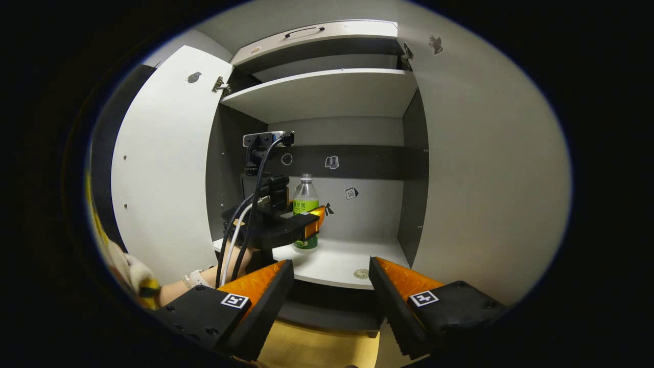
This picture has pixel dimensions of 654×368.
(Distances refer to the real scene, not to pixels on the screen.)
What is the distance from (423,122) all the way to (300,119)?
38.8 centimetres

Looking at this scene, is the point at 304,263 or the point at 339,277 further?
the point at 304,263

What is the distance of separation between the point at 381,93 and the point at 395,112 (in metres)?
0.115

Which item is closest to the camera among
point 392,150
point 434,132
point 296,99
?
point 434,132

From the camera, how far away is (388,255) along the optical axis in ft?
1.158

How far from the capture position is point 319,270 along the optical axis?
29.2 centimetres

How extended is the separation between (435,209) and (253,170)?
28.4cm

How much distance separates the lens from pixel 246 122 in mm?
437

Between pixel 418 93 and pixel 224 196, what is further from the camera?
pixel 224 196

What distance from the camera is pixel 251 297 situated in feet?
0.243

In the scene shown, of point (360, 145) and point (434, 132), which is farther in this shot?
point (360, 145)

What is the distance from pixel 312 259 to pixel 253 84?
0.643 m

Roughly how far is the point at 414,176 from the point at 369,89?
0.244 meters

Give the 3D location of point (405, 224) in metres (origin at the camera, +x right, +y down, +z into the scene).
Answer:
(0.199, 0.105, 0.377)

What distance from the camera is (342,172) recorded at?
0.479 meters

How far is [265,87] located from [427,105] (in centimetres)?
33.3

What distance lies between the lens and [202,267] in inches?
10.86

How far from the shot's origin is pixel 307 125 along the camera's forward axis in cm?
49.3

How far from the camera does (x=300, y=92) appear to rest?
0.320m

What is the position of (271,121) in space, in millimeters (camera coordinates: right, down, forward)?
(-205, -270, 517)

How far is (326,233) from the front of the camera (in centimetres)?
50.7

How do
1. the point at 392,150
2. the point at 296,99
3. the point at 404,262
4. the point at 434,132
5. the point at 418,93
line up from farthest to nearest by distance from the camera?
the point at 392,150 > the point at 296,99 > the point at 404,262 > the point at 418,93 > the point at 434,132

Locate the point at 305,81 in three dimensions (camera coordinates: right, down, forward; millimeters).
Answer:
(-48, -252, 270)
